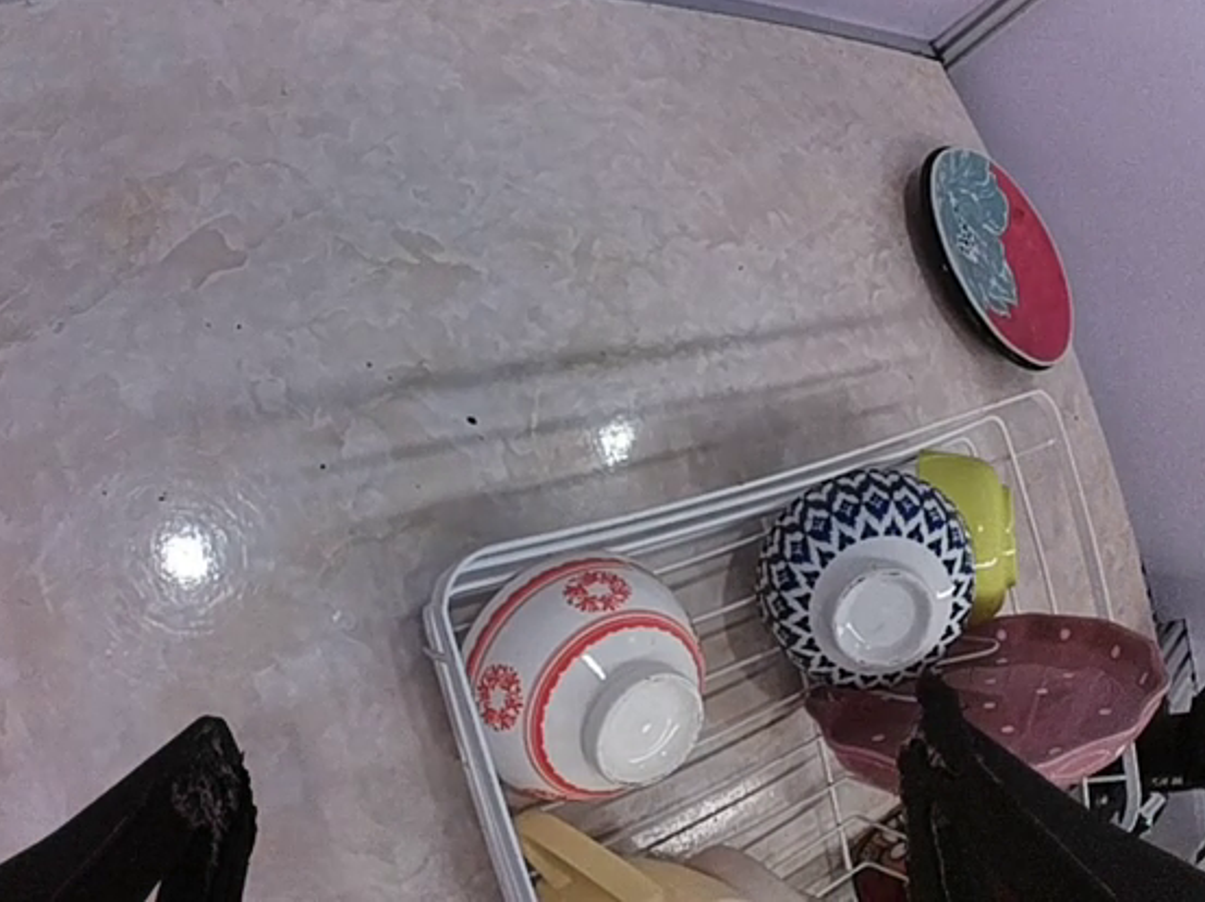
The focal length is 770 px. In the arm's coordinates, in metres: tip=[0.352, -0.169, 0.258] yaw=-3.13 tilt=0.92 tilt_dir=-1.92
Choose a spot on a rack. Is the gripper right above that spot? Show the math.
Rack: pixel (763, 787)
Going straight down, the gripper lands at: (325, 698)
Gap right in the picture ≈ 0.235 m
Gap up in the picture ≈ -0.058 m
Picture right, in the arm's axes = (cos(yaw), sin(yaw)) = (cos(-3.13), sin(-3.13)) = (-1.000, -0.012)
Picture up, in the arm's axes = (-sin(yaw), cos(yaw)) = (0.012, -1.000)
Move = gap right * picture right + gap up * picture up = 0.235 * (-1.000, -0.012) + (-0.058) * (0.012, -1.000) = (-0.236, 0.055) m
Goal = tip + move = (0.352, -0.169) + (-0.236, 0.055) = (0.116, -0.114) m
Distance to move = sqrt((-0.236)^2 + 0.055^2) = 0.242 m
Lined up (within 0.02 m)? 0.242 >= 0.02, so no
